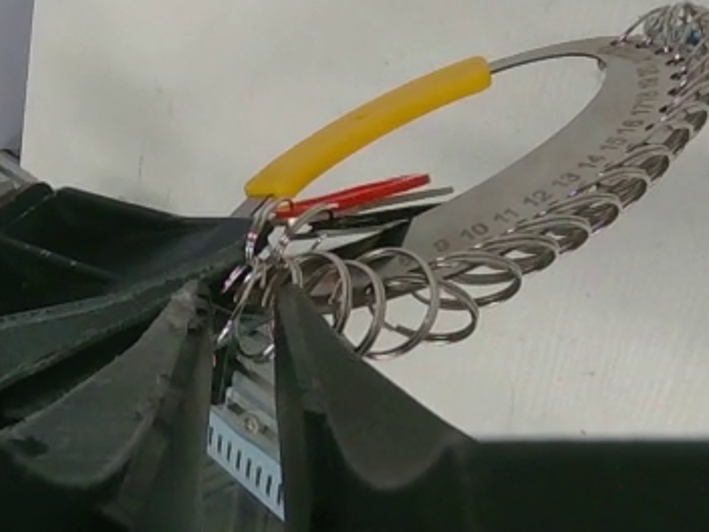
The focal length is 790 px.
Question: From the camera, how far is point <482, 256> (m)? Number only.
Answer: 0.175

Question: Depth of point <158, 262> from the viewer (m)? Number only.
Answer: 0.185

Question: I want the one farther from the camera, point <683, 234> or point <49, 277>.
Answer: point <683, 234>

Question: Between point <47, 442> and point <67, 202>, which is further from where the shot was taken?
Answer: point <67, 202>

